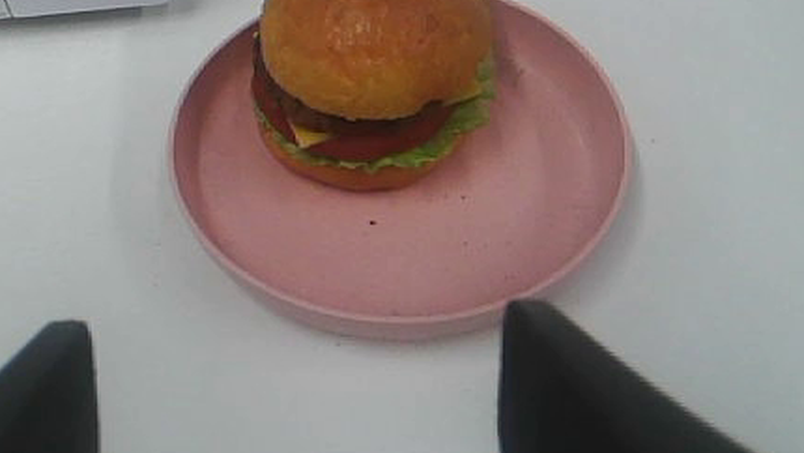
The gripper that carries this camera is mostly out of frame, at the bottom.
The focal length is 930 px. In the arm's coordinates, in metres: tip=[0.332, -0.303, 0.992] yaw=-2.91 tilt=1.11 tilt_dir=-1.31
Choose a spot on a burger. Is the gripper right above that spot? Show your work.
Burger: at (371, 53)
Where the gripper would land: below the image
Gap right in the image ≈ 0.029 m
Gap up in the image ≈ 0.228 m
Image right, in the arm's axes = (cos(yaw), sin(yaw)) = (cos(-2.91), sin(-2.91)) = (-0.973, -0.230)
Image up, in the arm's axes = (-sin(yaw), cos(yaw)) = (0.230, -0.973)
Move = gap right × image right + gap up × image up = 0.029 × (-0.973, -0.230) + 0.228 × (0.230, -0.973) = (0.024, -0.229) m
New position = tip + move = (0.332, -0.303) + (0.024, -0.229) = (0.356, -0.532) m
Length of the move = √(0.024² + (-0.229)²) = 0.230 m
Lined up (within 0.02 m)? 0.230 ≥ 0.02, so no
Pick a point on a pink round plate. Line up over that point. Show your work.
Pink round plate: at (466, 244)
Where the gripper would land: below the image
Gap right in the image ≈ 0.070 m
Gap up in the image ≈ 0.190 m
Image right, in the arm's axes = (cos(yaw), sin(yaw)) = (cos(-2.91), sin(-2.91)) = (-0.973, -0.230)
Image up, in the arm's axes = (-sin(yaw), cos(yaw)) = (0.230, -0.973)
Move = gap right × image right + gap up × image up = 0.070 × (-0.973, -0.230) + 0.190 × (0.230, -0.973) = (-0.024, -0.201) m
New position = tip + move = (0.332, -0.303) + (-0.024, -0.201) = (0.308, -0.504) m
Length of the move = √((-0.024)² + (-0.201)²) = 0.202 m
Lined up to begin with (within 0.02 m)? 0.202 ≥ 0.02, so no
